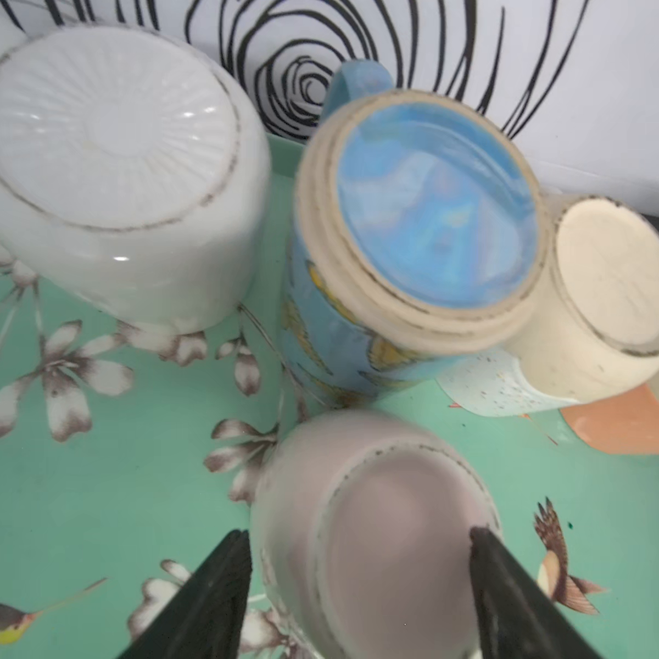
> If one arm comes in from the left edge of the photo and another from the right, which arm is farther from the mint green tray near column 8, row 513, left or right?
right
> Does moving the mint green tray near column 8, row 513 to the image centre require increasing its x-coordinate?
yes
